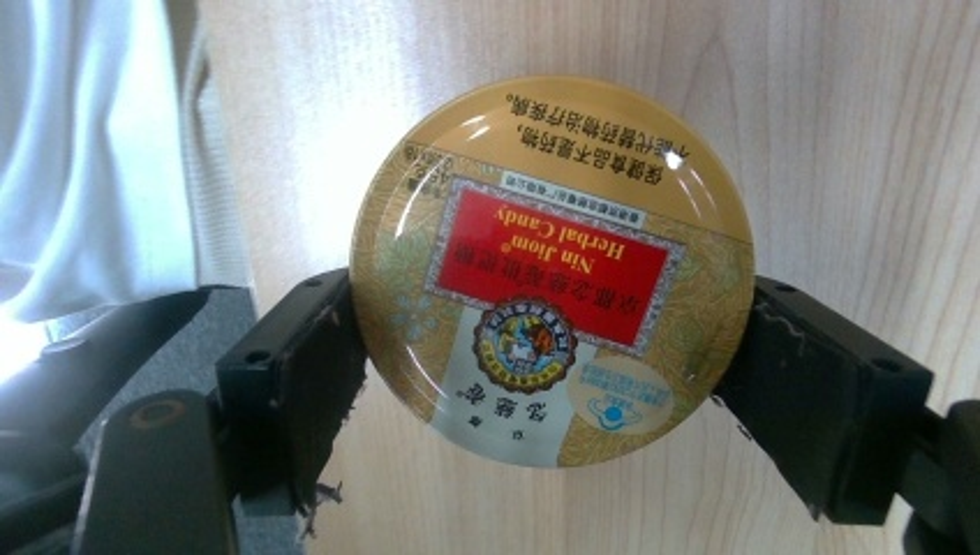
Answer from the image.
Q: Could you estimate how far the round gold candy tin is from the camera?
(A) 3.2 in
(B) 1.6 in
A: (A) 3.2 in
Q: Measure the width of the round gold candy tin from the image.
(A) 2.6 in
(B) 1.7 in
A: (A) 2.6 in
